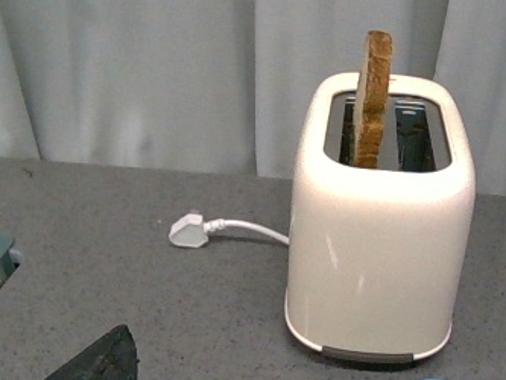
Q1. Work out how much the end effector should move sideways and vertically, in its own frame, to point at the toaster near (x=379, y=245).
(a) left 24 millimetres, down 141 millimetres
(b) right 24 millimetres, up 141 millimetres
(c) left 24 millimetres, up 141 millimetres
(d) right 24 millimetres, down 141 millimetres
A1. d

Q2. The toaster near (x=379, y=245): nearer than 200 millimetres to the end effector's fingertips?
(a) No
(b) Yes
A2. a

